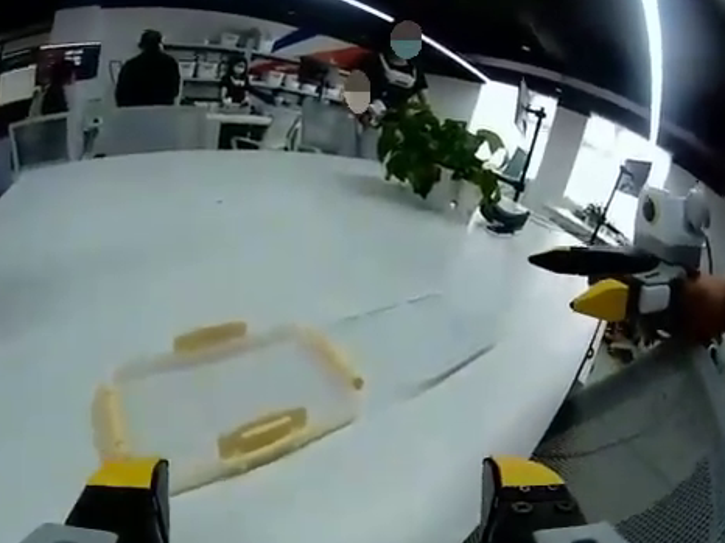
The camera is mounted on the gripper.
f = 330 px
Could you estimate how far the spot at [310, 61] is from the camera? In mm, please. I'd estimate 3975 millimeters.
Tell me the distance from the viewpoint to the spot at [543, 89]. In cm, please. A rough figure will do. Around 476 centimeters.
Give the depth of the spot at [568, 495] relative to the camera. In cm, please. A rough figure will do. Roughly 7 centimeters from the viewpoint.
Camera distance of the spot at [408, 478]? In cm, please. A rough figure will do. Roughly 19 centimeters.
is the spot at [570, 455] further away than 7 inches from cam yes
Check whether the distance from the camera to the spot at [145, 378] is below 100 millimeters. no
